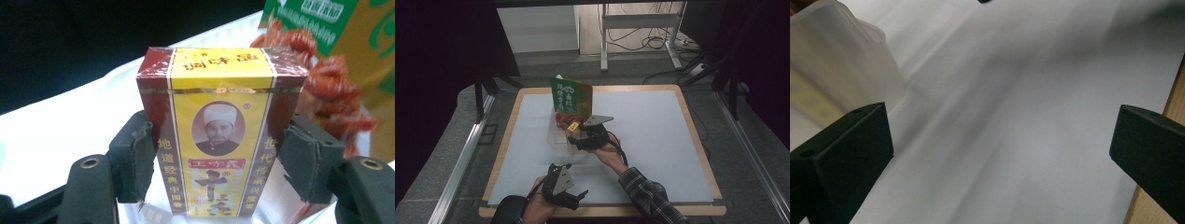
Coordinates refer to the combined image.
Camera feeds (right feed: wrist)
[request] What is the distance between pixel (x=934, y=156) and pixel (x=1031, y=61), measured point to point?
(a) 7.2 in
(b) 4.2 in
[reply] b
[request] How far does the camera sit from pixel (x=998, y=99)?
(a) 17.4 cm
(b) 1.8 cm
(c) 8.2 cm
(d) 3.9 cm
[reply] a
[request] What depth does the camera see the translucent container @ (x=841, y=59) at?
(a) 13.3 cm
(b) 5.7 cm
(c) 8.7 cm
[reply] a
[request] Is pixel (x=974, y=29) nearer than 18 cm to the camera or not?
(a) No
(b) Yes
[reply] a
